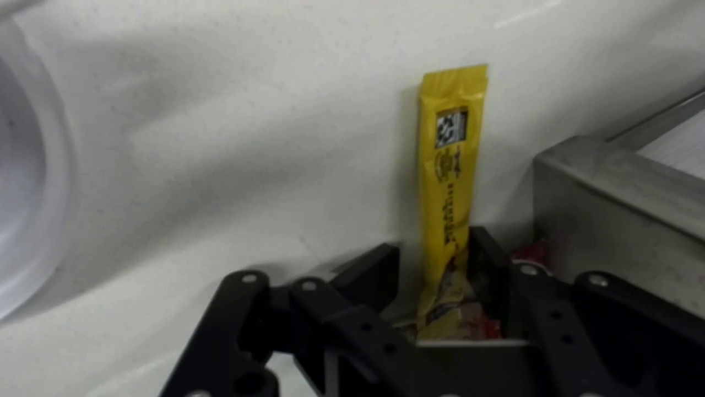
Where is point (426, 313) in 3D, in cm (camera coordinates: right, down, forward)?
(2.9, 4.6, 16.5)

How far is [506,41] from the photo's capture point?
0.423 ft

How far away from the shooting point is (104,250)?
10.9 cm

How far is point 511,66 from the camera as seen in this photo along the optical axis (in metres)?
0.135

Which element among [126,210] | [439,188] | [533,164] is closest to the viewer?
[126,210]

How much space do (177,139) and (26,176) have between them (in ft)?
0.112

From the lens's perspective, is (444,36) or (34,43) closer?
(34,43)

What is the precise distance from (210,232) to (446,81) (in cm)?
8.6

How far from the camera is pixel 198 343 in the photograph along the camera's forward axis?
0.094 meters

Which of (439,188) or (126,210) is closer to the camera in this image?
(126,210)

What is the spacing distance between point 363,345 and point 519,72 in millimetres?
104

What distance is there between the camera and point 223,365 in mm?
87

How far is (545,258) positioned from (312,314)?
0.410ft

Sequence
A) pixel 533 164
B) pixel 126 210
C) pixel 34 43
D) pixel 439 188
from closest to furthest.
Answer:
pixel 34 43 < pixel 126 210 < pixel 439 188 < pixel 533 164

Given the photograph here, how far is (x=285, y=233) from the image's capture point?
12.9 cm

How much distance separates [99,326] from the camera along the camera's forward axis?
11.8cm

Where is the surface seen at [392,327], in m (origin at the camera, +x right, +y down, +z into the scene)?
(0.009, 0.029, 0.093)

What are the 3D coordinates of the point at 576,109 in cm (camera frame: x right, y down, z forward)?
(8.6, -3.6, 15.8)

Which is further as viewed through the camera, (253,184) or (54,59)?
(253,184)

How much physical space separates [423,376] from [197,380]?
46 mm

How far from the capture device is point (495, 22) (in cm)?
12.5

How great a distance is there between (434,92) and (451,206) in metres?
0.043

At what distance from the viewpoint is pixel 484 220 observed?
0.544 feet
